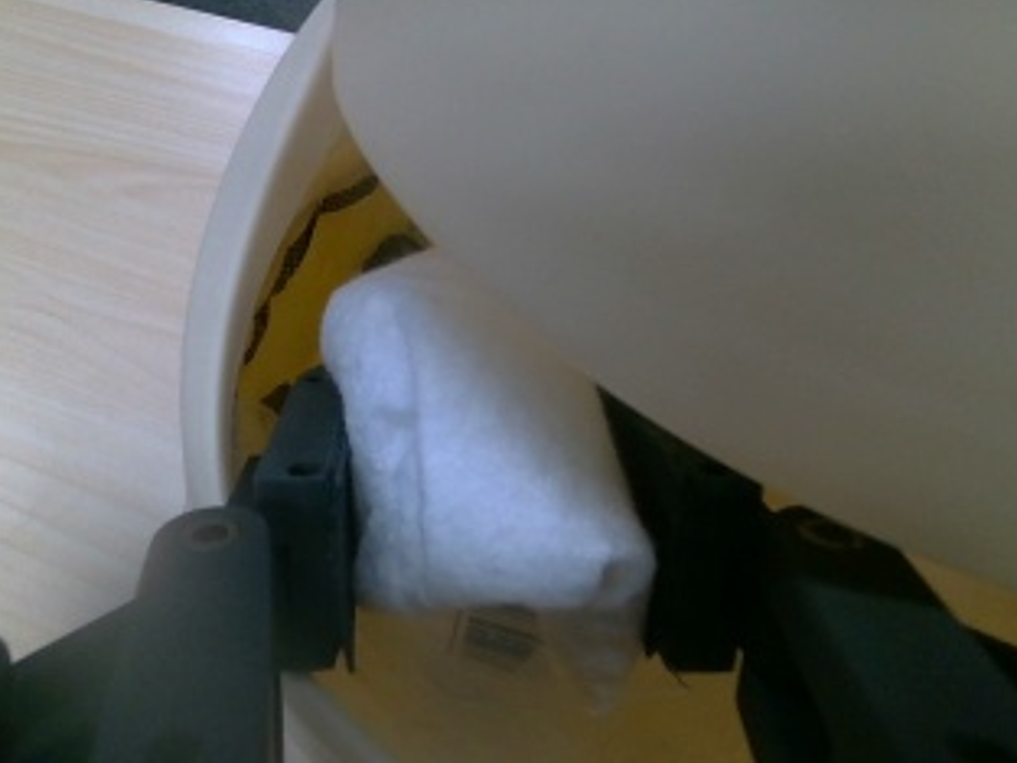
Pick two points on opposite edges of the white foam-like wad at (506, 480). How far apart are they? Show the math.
Actual size ~ 3.1 cm
Endpoints: (355, 503), (616, 465)
Apparent size = sqrt((616 - 355)**2 + (503 - 465)**2) = 264 px
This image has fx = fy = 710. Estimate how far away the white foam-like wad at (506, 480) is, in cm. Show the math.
Depth = focal length * actual size / apparent size = 710 * 3.1 / 264 = 8.3 cm
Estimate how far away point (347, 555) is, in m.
0.080
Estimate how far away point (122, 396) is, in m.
0.247
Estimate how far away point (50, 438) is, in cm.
24.0
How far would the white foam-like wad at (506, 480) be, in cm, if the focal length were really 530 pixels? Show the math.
Depth = focal length * actual size / apparent size = 530 * 3.1 / 264 = 6.2 cm
